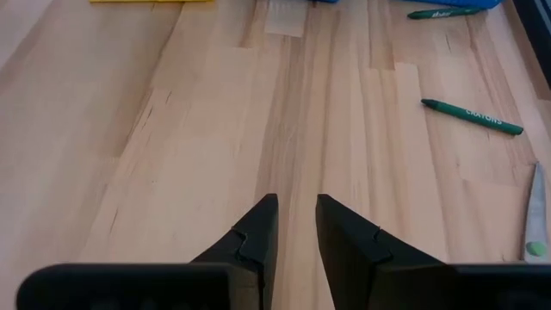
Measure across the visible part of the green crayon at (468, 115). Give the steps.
Actual size ≈ 9.0 cm
Opposite edges: (421, 100), (521, 132)
Size in pixels = sqrt((521 - 421)^2 + (132 - 100)^2) = 105 px
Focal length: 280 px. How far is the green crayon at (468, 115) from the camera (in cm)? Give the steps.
Distance = focal length * actual size / size in pixels = 280 * 9.0 / 105 = 24.0 cm
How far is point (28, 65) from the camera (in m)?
0.259
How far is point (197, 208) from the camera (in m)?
0.205
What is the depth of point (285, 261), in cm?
19.2
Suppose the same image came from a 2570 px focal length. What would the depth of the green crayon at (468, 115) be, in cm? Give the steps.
Distance = focal length * actual size / size in pixels = 2570 * 9.0 / 105 = 220.3 cm
